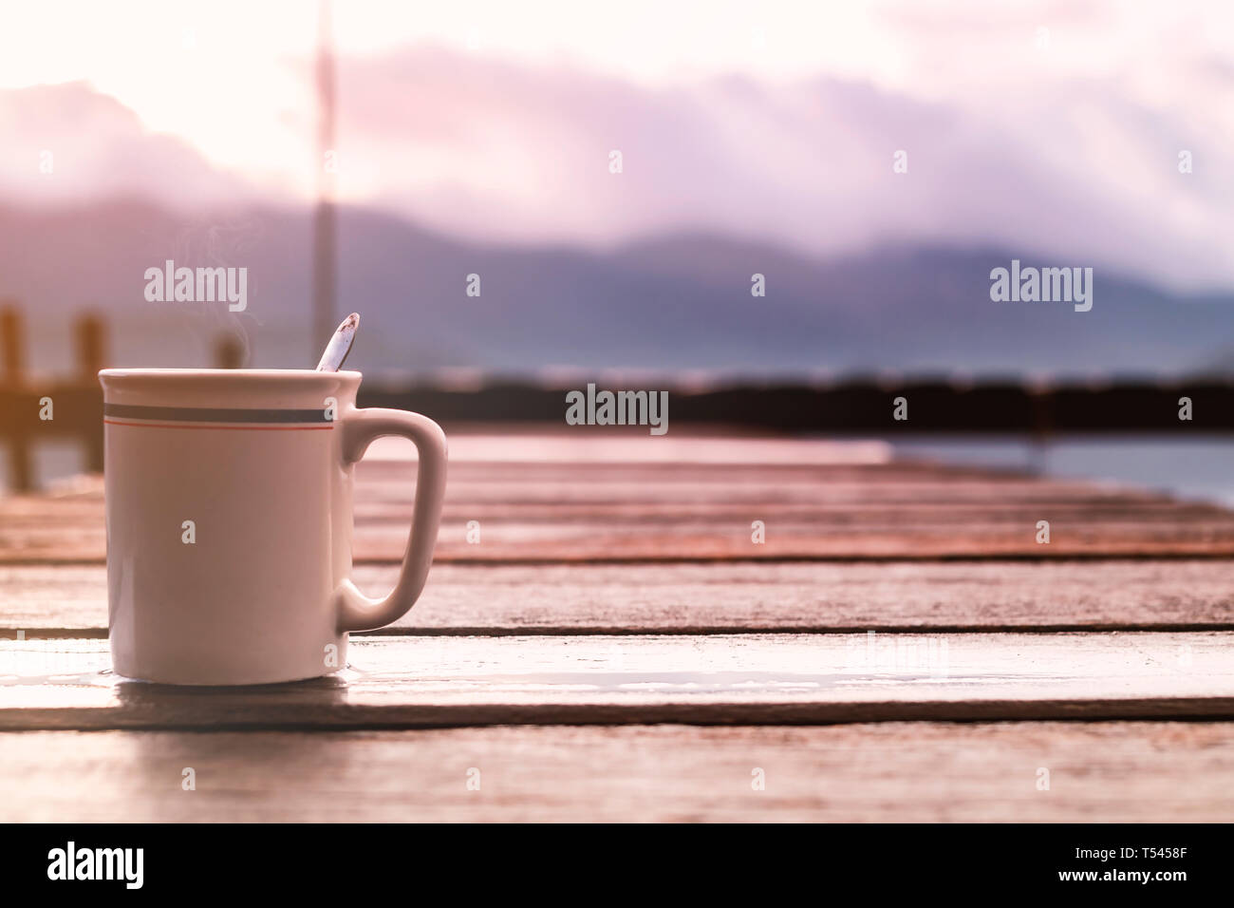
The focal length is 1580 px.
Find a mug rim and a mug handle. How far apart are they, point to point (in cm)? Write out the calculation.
Mug rim: at (222, 372), depth ~ 48.7 cm
Mug handle: at (420, 514), depth ~ 50.9 cm
Difference across the image ~ 7.3 cm
Depth difference = 50.9 - 48.7 = 2.2 cm
Straight-line distance = sqrt(difference across the image**2 + depth difference**2) = sqrt(7.3**2 + 2.2**2) = 7.6 cm
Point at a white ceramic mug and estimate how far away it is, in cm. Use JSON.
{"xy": [247, 520], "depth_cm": 49.2}
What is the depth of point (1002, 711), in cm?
47.8
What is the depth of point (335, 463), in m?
0.513
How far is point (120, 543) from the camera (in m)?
0.502
